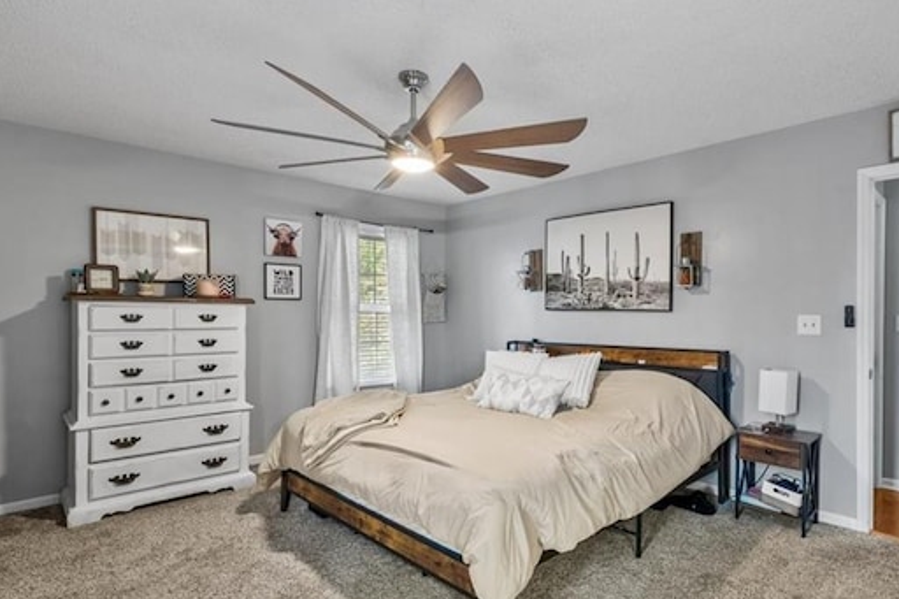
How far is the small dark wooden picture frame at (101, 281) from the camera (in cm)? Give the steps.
Edges: (83, 279), (119, 279)
Physical size ≈ 24.1 cm
Size in the image = 119 - 83 = 36 px
Focal length ≈ 530 px
Distance from the camera = focal length · physical size / size in the image = 530 · 24.1 / 36 = 354.8 cm
